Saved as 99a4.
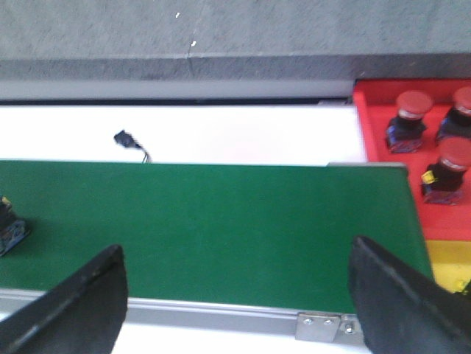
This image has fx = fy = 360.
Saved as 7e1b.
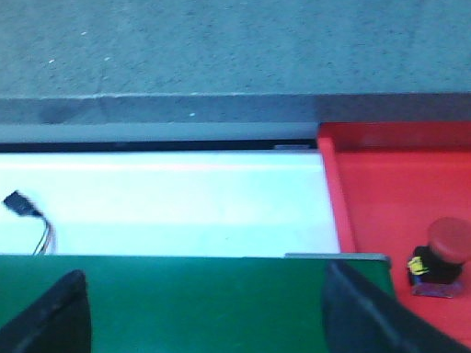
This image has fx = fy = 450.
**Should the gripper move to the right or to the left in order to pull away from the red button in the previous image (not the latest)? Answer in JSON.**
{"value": "left"}

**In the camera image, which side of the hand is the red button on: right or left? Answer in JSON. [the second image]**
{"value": "right"}

